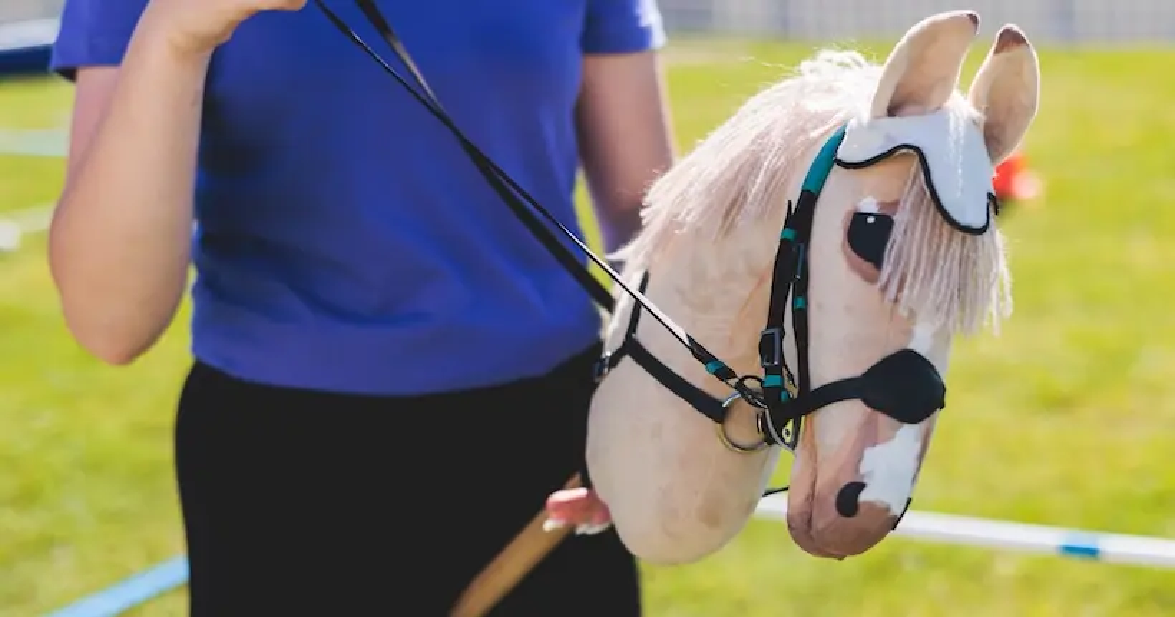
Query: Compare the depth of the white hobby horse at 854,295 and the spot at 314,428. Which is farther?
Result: the spot at 314,428
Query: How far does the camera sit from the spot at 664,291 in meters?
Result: 1.71 meters
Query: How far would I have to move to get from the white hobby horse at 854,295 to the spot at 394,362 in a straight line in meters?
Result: 0.49 meters
